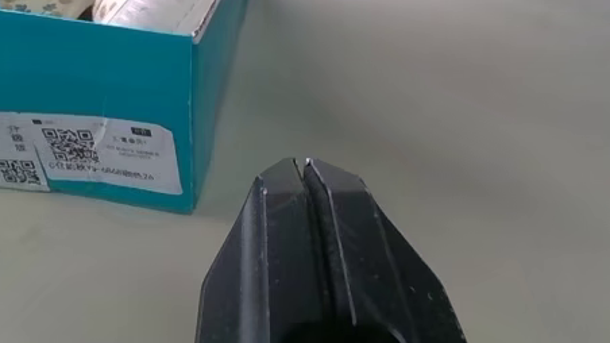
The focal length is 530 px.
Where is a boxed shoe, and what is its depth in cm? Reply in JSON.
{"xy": [16, 85], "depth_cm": 15.9}
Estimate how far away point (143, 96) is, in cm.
15.6
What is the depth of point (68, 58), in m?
0.149
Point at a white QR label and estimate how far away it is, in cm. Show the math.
Pixel: (82, 149)
Opposite edges: (33, 142), (175, 160)
Size in the image = √((175 - 33)² + (160 - 142)²) = 143 px
Actual size ≈ 4.8 cm
Distance = focal length · actual size / size in the image = 530 · 4.8 / 143 = 17.8 cm
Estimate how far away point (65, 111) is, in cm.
16.5
